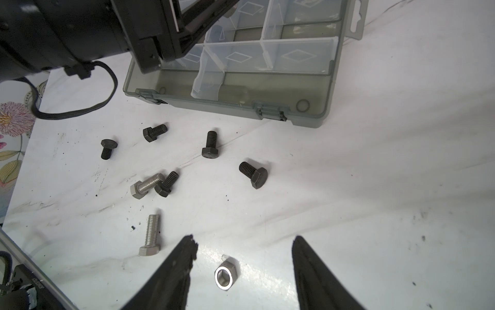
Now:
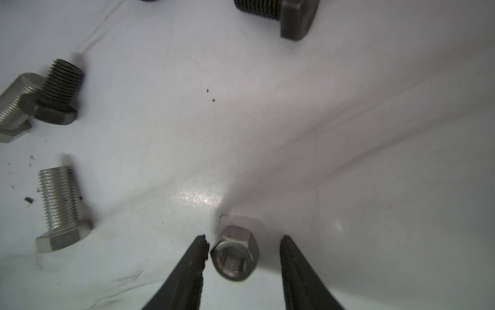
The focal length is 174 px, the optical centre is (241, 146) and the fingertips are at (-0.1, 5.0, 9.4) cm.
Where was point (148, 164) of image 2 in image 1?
[195, 222]
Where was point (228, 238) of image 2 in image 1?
[223, 265]
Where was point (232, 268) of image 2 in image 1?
[222, 283]
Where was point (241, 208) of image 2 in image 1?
[232, 253]
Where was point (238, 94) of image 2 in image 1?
[237, 200]
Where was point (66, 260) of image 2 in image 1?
[139, 266]
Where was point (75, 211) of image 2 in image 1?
[156, 238]
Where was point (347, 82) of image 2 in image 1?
[277, 205]
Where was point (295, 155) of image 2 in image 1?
[257, 231]
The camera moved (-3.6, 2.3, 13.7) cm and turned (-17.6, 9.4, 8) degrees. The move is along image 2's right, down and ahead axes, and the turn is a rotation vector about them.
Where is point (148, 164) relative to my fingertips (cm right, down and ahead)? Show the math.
Match in image 1: (195, 222)
Lens distortion: small, but non-square pixels can throw off triangulation
Depth by eye ≈ 10.8 cm
Right of the camera = (x - centre x) · depth / focal length = (148 - 241) · 10.8 / 174 = -5.8 cm
Down from the camera = (y - centre y) · depth / focal length = (164 - 146) · 10.8 / 174 = 1.1 cm
Offset = (right, down, depth) - fingertips = (-5.8, 1.1, 10.8) - (-0.1, 5.0, 9.4) = (-5.7, -3.9, 1.4) cm
Between the fingers? no
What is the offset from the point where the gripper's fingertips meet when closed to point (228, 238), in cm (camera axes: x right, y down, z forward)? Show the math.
Match in image 1: (223, 265)
Lens distortion: small, but non-square pixels can throw off triangulation
Depth by eye ≈ 9.2 cm
Right of the camera ≈ -0.7 cm
Down from the camera ≈ 4.6 cm
Offset = (right, down, depth) - fingertips = (-0.7, 4.6, 9.2) - (-0.1, 5.0, 9.4) = (-0.6, -0.4, -0.2) cm
Between the fingers? yes
